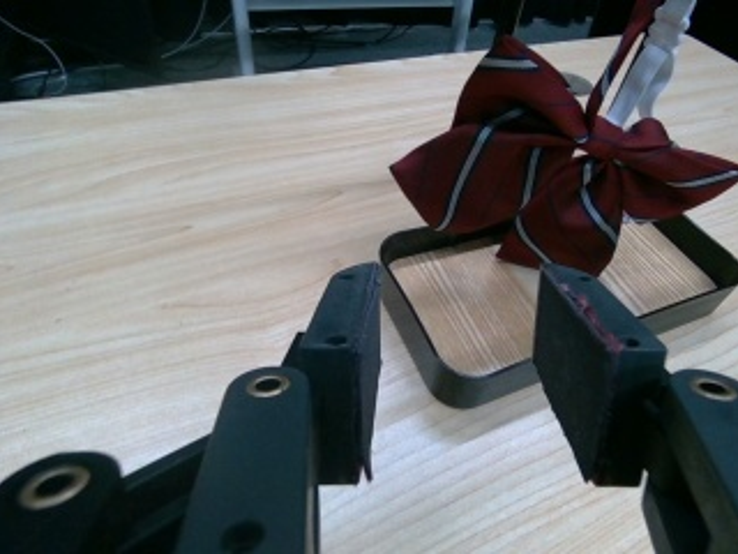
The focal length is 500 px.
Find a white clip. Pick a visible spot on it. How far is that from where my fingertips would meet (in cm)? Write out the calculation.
Where the fingertips would meet: at (453, 310), depth ≈ 11.4 cm
White clip: at (649, 58), depth ≈ 21.3 cm
Ahead = object depth − fingertip depth = 21.3 − 11.4 = 9.9 cm
Right of the fingertips ≈ 9.3 cm
Down from the fingertips ≈ -10.1 cm
Straight-line distance = √(ahead² + right² + down²) = √(9.9² + 9.3² + (-10.1)²) = 16.9 cm
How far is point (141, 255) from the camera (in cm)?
28.3
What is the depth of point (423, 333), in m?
0.234
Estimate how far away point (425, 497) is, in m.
0.212
